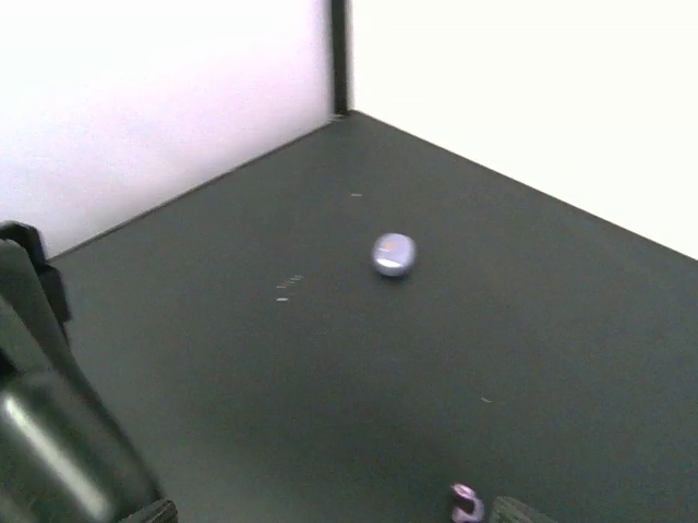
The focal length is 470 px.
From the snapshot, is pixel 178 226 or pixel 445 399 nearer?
pixel 445 399

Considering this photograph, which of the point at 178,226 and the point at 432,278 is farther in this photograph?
the point at 178,226

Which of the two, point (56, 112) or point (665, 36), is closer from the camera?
point (665, 36)

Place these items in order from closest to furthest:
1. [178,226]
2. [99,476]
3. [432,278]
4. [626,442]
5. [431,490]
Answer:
[99,476]
[431,490]
[626,442]
[432,278]
[178,226]

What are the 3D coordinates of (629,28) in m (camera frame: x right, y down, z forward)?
(0.312, -0.259, 0.540)

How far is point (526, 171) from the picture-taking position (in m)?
0.722

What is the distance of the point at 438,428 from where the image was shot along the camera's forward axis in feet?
1.445

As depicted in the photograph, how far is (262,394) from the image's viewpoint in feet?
1.528

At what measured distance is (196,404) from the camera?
45.8 cm

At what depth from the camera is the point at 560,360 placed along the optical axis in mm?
494

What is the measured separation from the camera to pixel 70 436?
122mm

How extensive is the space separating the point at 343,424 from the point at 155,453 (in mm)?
175

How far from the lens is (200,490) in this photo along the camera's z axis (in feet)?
1.305

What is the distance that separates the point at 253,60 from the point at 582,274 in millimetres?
584

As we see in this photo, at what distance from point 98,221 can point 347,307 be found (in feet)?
1.382

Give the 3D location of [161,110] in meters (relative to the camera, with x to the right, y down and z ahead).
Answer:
(-0.279, -0.225, 0.688)

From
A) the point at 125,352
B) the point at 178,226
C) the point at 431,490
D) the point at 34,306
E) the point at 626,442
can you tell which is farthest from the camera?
the point at 178,226

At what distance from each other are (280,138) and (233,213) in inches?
10.18

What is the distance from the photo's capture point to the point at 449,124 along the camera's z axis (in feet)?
2.558

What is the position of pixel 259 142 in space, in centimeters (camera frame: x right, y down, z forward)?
(-16.4, -21.6, 84.7)

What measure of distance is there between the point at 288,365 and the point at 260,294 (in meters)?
0.110

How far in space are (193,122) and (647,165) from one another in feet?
2.083

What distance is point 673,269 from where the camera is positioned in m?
0.587
